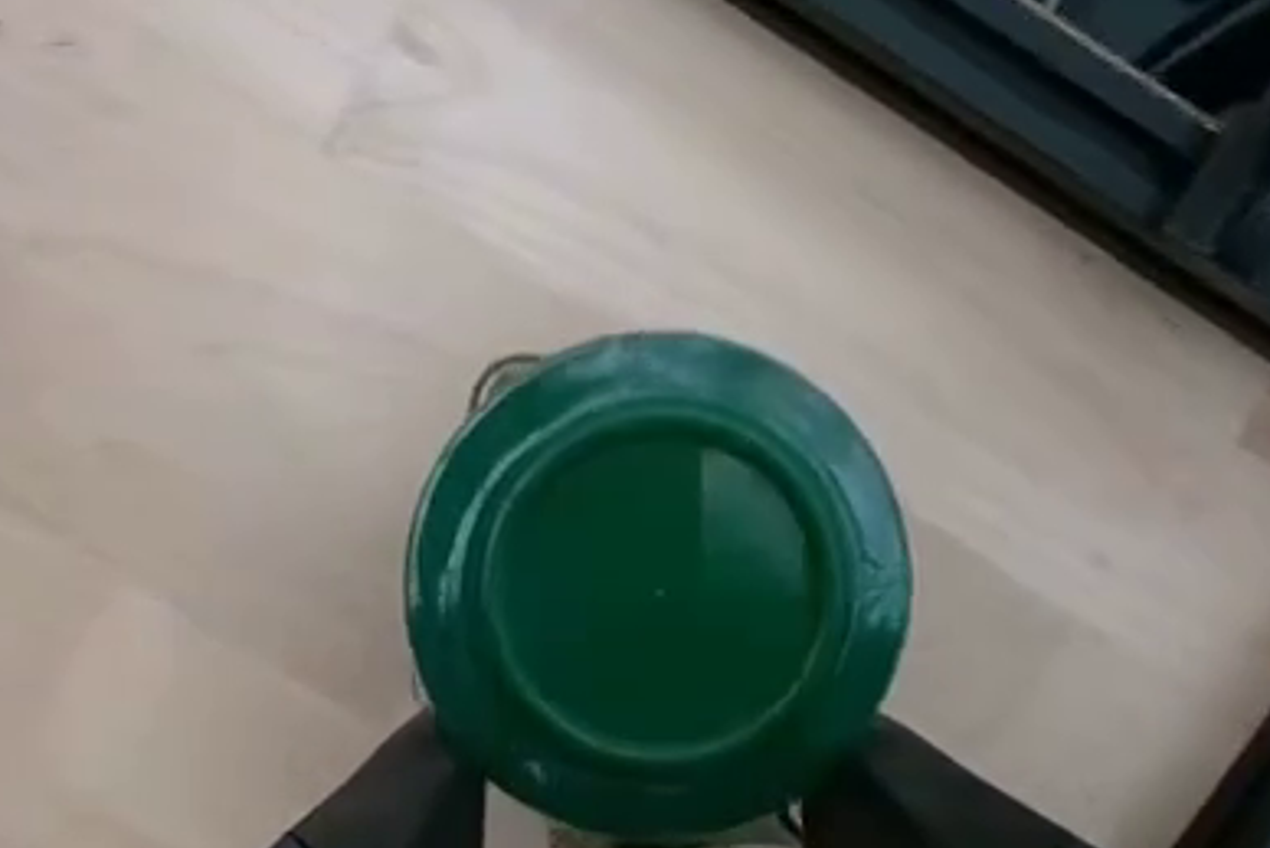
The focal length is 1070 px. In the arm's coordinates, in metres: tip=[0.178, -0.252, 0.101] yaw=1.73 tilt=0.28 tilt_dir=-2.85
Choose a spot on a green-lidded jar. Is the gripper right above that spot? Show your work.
Green-lidded jar: pixel (659, 561)
Going straight down, the gripper lands at: (646, 743)
Gap right in the image ≈ 0.000 m
Gap up in the image ≈ 0.020 m
Image right, in the arm's axes = (cos(yaw), sin(yaw)) = (cos(1.73), sin(1.73)) = (-0.159, 0.987)
Image up, in the arm's axes = (-sin(yaw), cos(yaw)) = (-0.987, -0.159)
Move = gap right × image right + gap up × image up = 0.000 × (-0.159, 0.987) + 0.020 × (-0.987, -0.159) = (-0.020, -0.003) m
New position = tip + move = (0.178, -0.252) + (-0.020, -0.003) = (0.158, -0.255) m
Distance to move = √((-0.020)² + (-0.003)²) = 0.02022 m
Lined up (within 0.02 m)? 0.02022 ≥ 0.02, so no
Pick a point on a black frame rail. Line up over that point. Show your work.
Black frame rail: pixel (1206, 194)
Going straight down, the gripper lands at: (646, 743)
Gap right in the image ≈ 0.101 m
Gap up in the image ≈ 0.077 m
Image right, in the arm's axes = (cos(yaw), sin(yaw)) = (cos(1.73), sin(1.73)) = (-0.159, 0.987)
Image up, in the arm's axes = (-sin(yaw), cos(yaw)) = (-0.987, -0.159)
Move = gap right × image right + gap up × image up = 0.101 × (-0.159, 0.987) + 0.077 × (-0.987, -0.159) = (-0.092, 0.087) m
New position = tip + move = (0.178, -0.252) + (-0.092, 0.087) = (0.086, -0.165) m
Distance to move = √((-0.092)² + 0.087²) = 0.127 m
Lined up to begin with (within 0.02 m)? 0.127 ≥ 0.02, so no
